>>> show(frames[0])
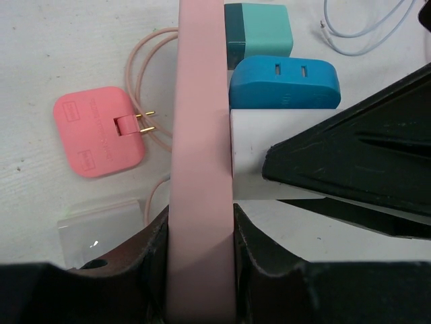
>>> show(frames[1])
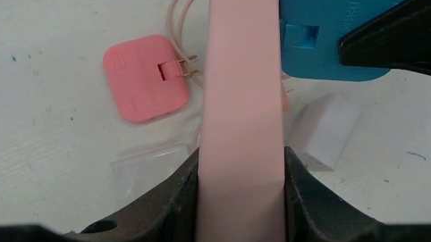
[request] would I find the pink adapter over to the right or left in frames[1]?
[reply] left
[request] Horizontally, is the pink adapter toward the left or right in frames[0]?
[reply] left
